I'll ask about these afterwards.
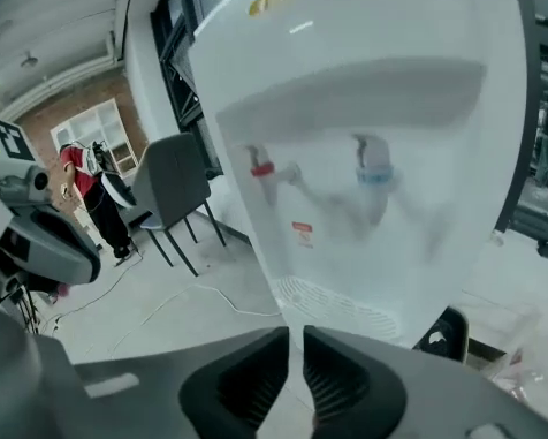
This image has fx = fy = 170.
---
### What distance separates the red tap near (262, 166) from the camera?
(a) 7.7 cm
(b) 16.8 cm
b

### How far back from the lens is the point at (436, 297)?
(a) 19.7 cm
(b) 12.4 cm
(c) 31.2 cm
b

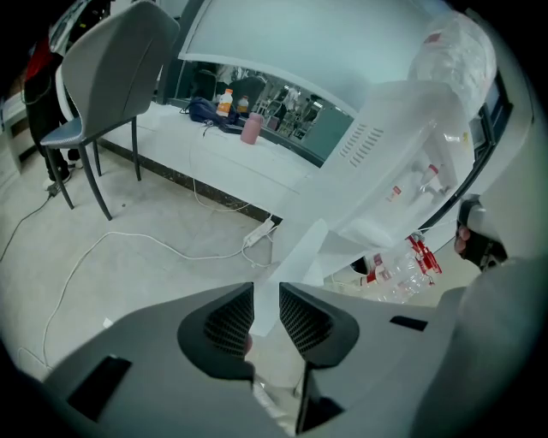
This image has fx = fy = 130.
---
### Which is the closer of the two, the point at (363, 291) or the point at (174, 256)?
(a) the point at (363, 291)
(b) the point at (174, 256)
b

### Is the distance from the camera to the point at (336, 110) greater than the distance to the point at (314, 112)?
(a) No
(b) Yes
a

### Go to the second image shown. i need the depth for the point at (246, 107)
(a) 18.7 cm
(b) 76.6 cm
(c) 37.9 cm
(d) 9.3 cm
b

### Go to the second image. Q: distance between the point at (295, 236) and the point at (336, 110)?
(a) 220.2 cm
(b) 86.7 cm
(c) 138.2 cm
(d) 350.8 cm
b

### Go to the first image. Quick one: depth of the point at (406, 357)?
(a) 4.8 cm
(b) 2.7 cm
a

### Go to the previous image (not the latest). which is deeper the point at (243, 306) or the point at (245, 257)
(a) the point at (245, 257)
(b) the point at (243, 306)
a

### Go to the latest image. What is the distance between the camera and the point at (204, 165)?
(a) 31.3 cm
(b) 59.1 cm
b

